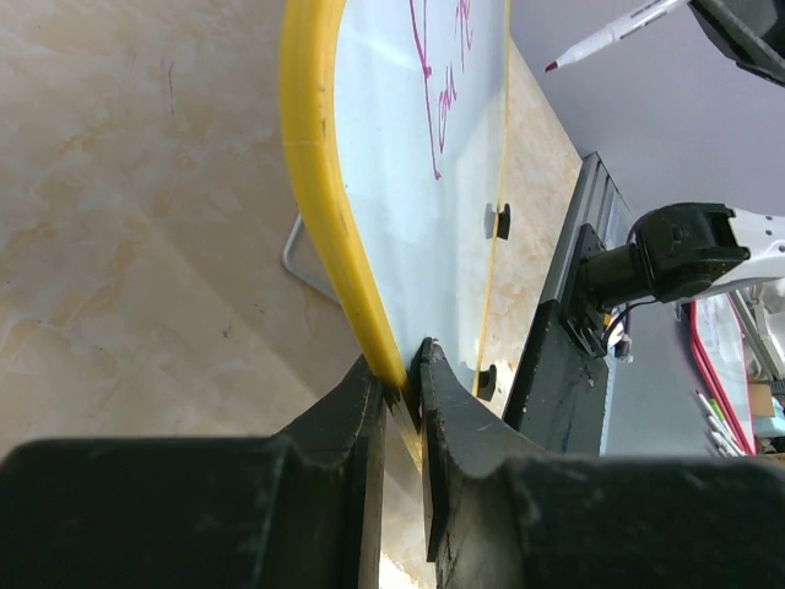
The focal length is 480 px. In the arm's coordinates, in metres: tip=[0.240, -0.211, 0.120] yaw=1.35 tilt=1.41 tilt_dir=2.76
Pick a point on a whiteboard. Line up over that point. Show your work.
Whiteboard: at (421, 64)
Where the gripper would land: (243, 415)
Error right in the picture ≈ -0.039 m (measured in the arm's xy plane; from this camera angle, the point appears right of the landing spot)
Error up in the picture ≈ 0.052 m
Picture right, in the arm's axes = (cos(yaw), sin(yaw)) = (cos(1.35), sin(1.35)) = (0.219, 0.976)
Picture up, in the arm's axes = (-sin(yaw), cos(yaw)) = (-0.976, 0.219)
Move = error right × picture right + error up × picture up = -0.039 × (0.219, 0.976) + 0.052 × (-0.976, 0.219) = (-0.059, -0.027) m
New position = tip + move = (0.240, -0.211) + (-0.059, -0.027) = (0.181, -0.238) m
Distance to move = √((-0.059)² + (-0.027)²) = 0.065 m
Lined up to begin with (within 0.02 m)? 0.065 ≥ 0.02, so no
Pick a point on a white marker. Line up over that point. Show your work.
White marker: at (631, 23)
Where the gripper would land: (243, 415)
Error right in the picture ≈ 0.089 m
Error up in the picture ≈ 0.178 m
Picture right, in the arm's axes = (cos(yaw), sin(yaw)) = (cos(1.35), sin(1.35)) = (0.219, 0.976)
Picture up, in the arm's axes = (-sin(yaw), cos(yaw)) = (-0.976, 0.219)
Move = error right × picture right + error up × picture up = 0.089 × (0.219, 0.976) + 0.178 × (-0.976, 0.219) = (-0.154, 0.126) m
New position = tip + move = (0.240, -0.211) + (-0.154, 0.126) = (0.086, -0.085) m
Distance to move = √((-0.154)² + 0.126²) = 0.199 m
Lined up to begin with (within 0.02 m)? 0.199 ≥ 0.02, so no
